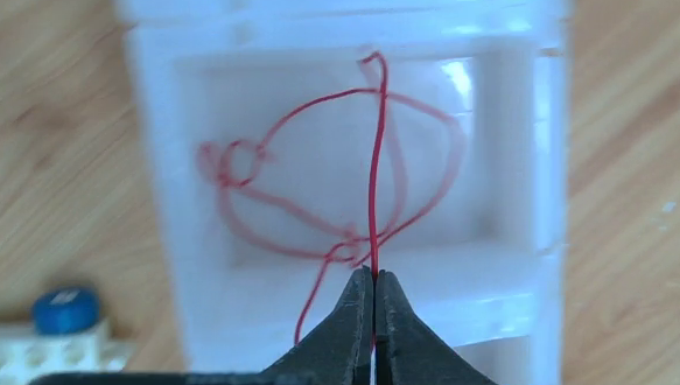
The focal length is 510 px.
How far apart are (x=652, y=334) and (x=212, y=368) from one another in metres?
0.275

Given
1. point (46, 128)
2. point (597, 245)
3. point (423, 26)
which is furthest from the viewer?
point (597, 245)

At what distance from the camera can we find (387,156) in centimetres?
26.4

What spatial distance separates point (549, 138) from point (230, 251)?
0.167 metres

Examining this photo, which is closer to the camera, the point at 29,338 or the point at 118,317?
the point at 29,338

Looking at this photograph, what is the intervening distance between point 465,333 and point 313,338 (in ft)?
0.423

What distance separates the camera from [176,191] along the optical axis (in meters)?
0.183

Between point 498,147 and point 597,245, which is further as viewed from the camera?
point 597,245

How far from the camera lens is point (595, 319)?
298 millimetres

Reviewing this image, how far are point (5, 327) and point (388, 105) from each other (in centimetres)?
21.6

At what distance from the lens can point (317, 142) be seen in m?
0.259

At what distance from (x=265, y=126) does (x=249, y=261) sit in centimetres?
7.0

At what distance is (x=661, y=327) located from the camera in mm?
305

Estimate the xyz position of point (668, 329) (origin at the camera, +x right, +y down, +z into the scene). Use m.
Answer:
(0.214, 0.089, 0.305)

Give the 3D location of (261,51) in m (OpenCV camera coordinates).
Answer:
(-0.026, -0.048, 0.177)

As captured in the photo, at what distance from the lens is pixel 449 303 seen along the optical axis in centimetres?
20.0

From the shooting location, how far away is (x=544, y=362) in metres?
0.249

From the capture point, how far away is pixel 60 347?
23.9cm

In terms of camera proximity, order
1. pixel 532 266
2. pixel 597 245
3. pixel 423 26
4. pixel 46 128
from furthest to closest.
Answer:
1. pixel 597 245
2. pixel 46 128
3. pixel 532 266
4. pixel 423 26

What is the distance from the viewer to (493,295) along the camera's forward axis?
7.93 inches

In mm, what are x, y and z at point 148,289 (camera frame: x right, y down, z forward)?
(-99, 51, 266)

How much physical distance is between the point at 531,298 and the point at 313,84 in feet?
0.470
